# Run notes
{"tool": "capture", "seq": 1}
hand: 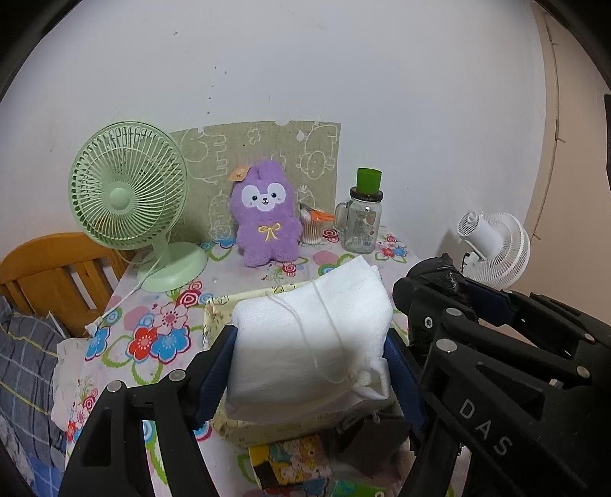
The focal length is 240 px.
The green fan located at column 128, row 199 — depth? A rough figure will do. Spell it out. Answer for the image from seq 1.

twenty-five centimetres

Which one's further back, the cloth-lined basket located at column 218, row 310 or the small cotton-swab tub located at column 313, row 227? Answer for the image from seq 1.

the small cotton-swab tub

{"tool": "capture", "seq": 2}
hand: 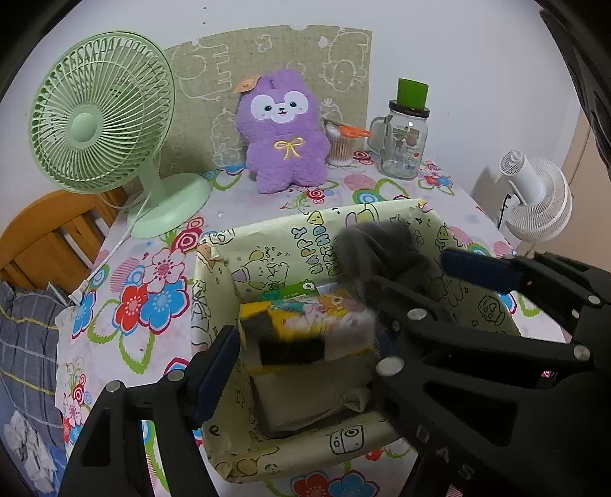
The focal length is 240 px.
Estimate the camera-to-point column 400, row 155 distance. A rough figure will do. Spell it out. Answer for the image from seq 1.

fifty-six centimetres

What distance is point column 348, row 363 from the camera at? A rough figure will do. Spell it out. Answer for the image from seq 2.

seventeen centimetres

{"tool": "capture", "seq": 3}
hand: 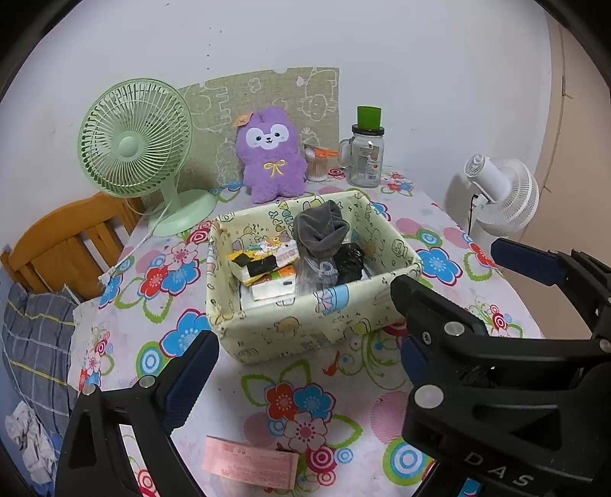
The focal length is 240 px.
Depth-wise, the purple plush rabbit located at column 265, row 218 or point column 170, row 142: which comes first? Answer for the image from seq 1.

point column 170, row 142

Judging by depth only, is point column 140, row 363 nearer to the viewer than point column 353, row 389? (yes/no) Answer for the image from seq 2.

no

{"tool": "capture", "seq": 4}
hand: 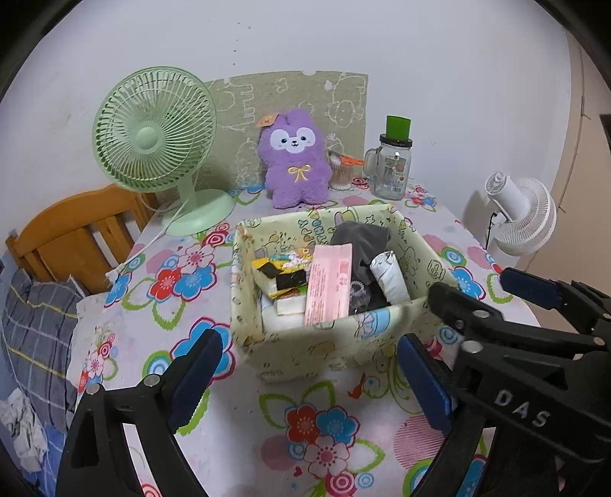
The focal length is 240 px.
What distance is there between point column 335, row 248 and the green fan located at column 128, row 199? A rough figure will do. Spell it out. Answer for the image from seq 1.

forty-four centimetres

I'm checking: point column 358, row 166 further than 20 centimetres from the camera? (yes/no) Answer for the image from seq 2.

yes

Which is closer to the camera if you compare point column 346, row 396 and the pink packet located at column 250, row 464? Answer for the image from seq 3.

the pink packet located at column 250, row 464

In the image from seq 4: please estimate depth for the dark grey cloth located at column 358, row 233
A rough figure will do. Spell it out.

twenty-four centimetres

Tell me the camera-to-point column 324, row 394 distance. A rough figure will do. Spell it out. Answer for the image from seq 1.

nine centimetres

